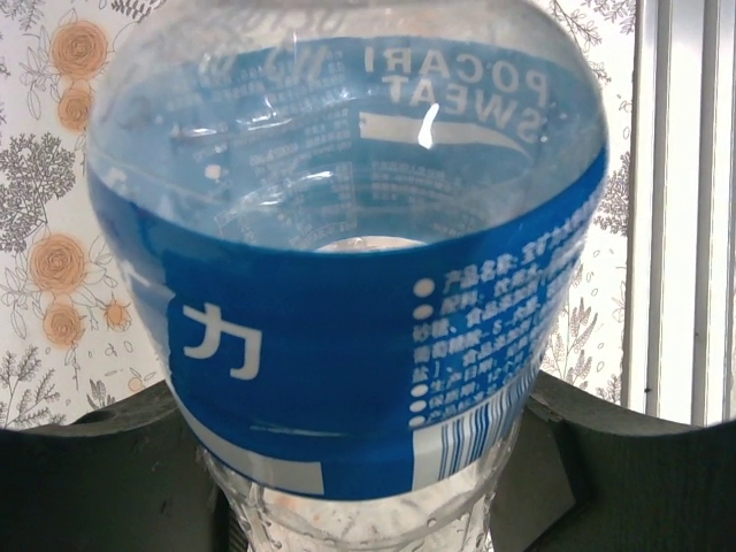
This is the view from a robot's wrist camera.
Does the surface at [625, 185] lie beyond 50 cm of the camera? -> no
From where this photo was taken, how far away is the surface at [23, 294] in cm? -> Roughly 30.6 cm.
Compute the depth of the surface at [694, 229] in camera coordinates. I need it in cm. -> Close to 28.8 cm.
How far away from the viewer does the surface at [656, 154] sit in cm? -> Approximately 28.9 cm.
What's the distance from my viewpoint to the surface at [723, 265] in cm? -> Roughly 28.7 cm from the viewpoint.
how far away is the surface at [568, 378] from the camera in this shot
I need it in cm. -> The depth is 29.0 cm.
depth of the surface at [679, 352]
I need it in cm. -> Depth: 28.7 cm.
